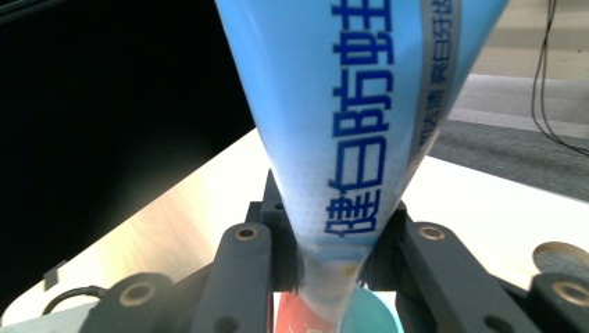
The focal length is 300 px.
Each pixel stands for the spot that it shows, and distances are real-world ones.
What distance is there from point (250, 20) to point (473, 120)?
1602 mm

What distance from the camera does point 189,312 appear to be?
61 millimetres

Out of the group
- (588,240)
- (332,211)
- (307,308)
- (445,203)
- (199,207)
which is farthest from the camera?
(199,207)

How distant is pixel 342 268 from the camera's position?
0.078 meters

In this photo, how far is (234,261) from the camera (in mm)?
64

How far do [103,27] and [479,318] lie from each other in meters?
1.086

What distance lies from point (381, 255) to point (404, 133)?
0.042m

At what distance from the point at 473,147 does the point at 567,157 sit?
301 mm

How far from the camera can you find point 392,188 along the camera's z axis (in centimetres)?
6.1

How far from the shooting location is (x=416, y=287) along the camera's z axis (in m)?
0.069

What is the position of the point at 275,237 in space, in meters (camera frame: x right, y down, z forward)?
(-0.005, 0.019, 0.080)

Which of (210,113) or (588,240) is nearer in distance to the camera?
(588,240)

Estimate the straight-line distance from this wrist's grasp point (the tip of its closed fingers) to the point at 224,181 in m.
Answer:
0.471

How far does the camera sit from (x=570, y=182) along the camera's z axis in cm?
101.2

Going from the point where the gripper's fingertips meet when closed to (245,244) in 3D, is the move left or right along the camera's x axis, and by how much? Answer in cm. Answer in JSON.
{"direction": "left", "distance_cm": 2.0}

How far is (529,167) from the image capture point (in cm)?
110.3

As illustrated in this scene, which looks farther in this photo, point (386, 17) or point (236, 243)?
point (236, 243)

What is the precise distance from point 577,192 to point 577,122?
389 millimetres

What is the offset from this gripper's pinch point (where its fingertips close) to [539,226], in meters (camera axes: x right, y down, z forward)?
(0.253, 0.058, 0.207)

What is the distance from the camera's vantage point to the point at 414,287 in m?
0.070

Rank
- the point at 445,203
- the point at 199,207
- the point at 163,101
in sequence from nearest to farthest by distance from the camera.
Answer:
the point at 445,203, the point at 199,207, the point at 163,101

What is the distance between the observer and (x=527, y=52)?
1116 millimetres

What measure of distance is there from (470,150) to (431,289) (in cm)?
139.7

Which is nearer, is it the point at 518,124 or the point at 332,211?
the point at 332,211

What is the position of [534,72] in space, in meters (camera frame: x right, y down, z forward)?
(0.914, -0.355, 1.140)

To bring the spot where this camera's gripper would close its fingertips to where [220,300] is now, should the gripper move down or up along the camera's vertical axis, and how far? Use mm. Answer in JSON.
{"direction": "down", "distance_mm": 17}

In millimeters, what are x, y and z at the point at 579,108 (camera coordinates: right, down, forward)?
(1171, -235, 1230)
